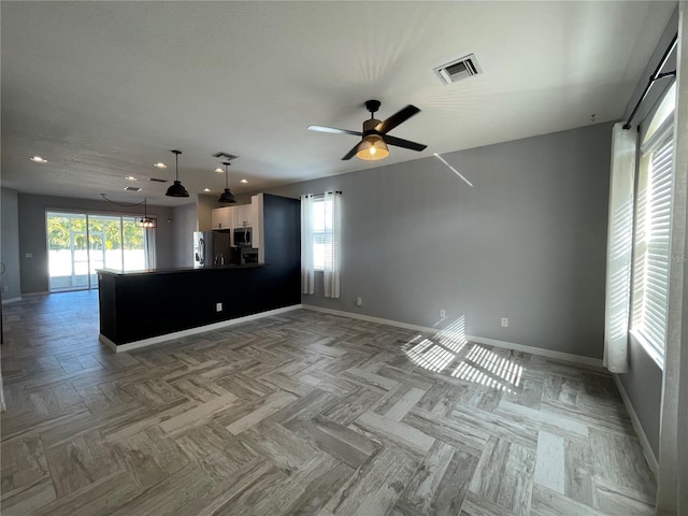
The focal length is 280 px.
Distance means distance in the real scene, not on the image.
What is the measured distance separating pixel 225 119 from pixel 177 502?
129 inches

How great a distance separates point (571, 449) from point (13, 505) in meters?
3.34

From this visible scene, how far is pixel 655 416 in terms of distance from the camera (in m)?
1.80

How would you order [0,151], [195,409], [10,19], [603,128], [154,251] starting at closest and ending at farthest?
[10,19], [195,409], [603,128], [0,151], [154,251]

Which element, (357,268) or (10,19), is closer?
(10,19)

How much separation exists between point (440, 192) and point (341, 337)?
266cm

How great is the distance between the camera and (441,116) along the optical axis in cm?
305

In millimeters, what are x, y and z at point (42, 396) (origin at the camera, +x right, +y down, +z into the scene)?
(-2742, 1256, 2572)

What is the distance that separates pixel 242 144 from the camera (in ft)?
12.7

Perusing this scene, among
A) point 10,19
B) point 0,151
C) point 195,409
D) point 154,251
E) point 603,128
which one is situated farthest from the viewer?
point 154,251

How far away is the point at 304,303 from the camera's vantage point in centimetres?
625

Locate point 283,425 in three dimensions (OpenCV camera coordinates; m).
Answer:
(-0.47, 1.30, 2.20)

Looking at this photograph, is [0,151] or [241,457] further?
[0,151]

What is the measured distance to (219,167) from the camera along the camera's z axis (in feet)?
16.2

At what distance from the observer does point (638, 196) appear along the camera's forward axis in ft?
8.13

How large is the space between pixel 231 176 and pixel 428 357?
491 cm

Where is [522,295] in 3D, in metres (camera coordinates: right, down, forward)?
(2.32, 0.48, 3.67)

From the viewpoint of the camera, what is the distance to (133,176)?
5.59 metres

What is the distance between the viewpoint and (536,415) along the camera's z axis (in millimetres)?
2322

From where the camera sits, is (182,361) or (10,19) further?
(182,361)

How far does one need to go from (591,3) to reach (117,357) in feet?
17.5

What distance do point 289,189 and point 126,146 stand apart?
3.07 meters

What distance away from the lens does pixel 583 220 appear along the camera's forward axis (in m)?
3.29
